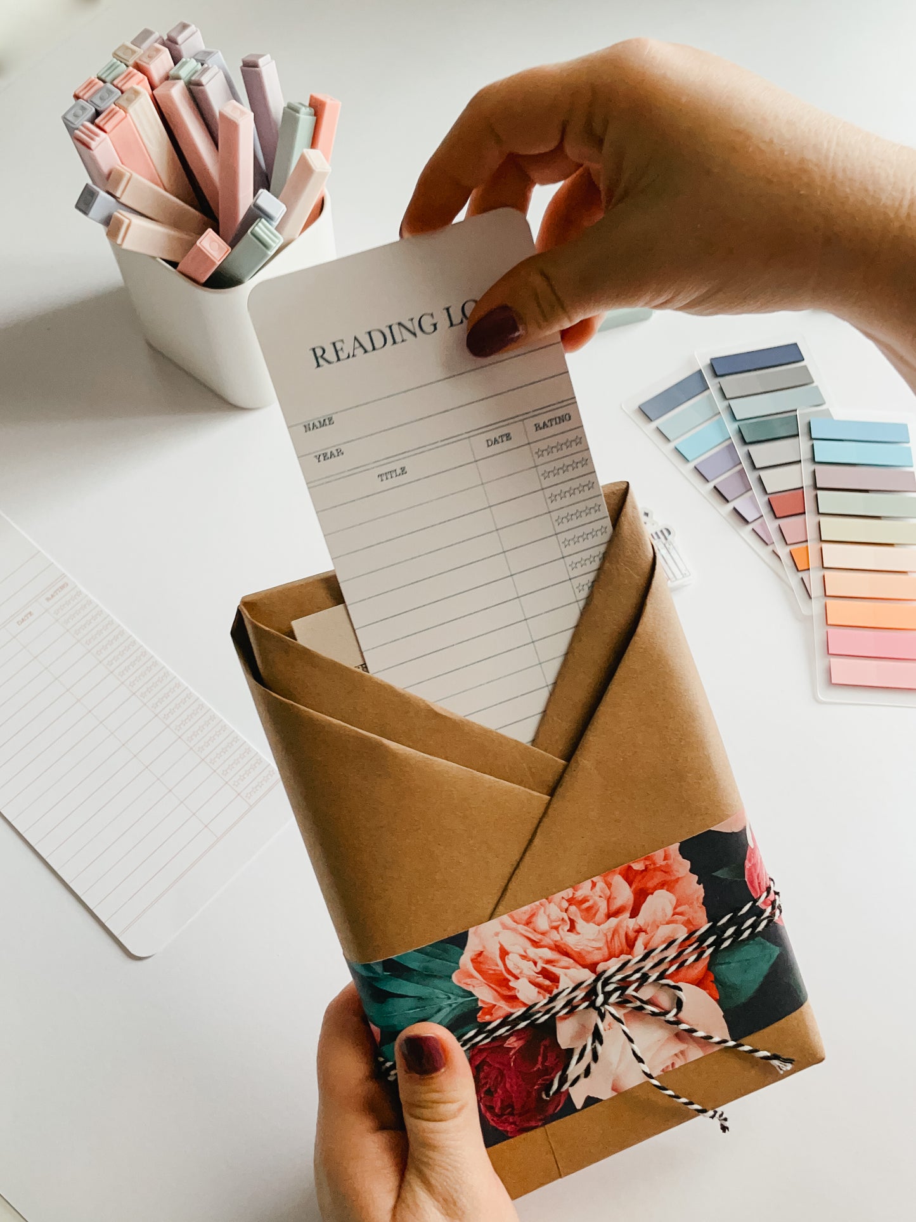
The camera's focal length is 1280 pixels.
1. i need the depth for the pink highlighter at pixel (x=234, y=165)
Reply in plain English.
Estimated at 17.9 inches.
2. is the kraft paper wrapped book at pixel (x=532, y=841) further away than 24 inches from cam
No.
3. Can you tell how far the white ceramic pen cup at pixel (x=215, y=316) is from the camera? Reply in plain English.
It's roughly 19.2 inches from the lens.
